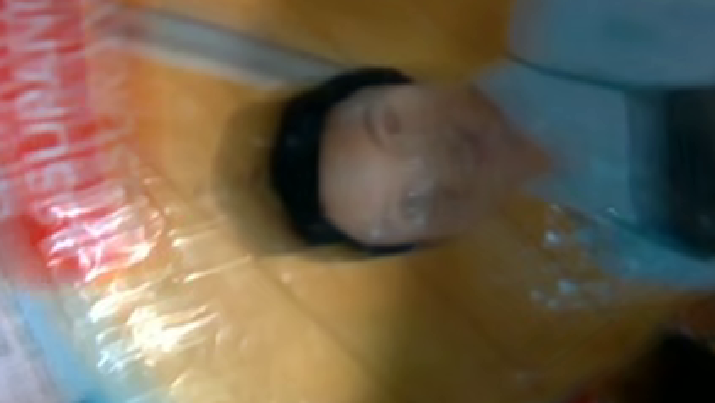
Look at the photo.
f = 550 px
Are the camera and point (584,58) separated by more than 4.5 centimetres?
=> Yes
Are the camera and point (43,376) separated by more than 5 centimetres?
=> Yes
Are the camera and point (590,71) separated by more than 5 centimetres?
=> Yes
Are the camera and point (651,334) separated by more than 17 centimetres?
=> No
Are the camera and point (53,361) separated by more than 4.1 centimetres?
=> Yes
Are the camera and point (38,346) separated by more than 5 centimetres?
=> Yes
